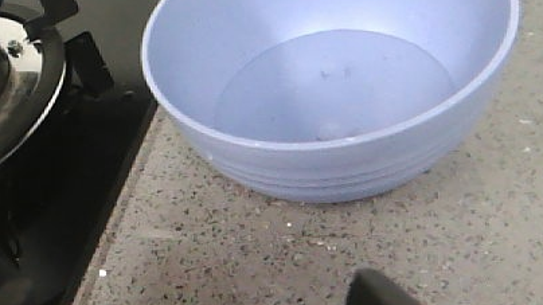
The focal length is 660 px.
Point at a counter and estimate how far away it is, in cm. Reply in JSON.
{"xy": [299, 278], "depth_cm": 26.8}
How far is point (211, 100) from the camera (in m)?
0.317
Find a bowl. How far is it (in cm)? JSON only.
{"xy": [332, 58], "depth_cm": 33.0}
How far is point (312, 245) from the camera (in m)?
0.278
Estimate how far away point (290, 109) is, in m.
0.316
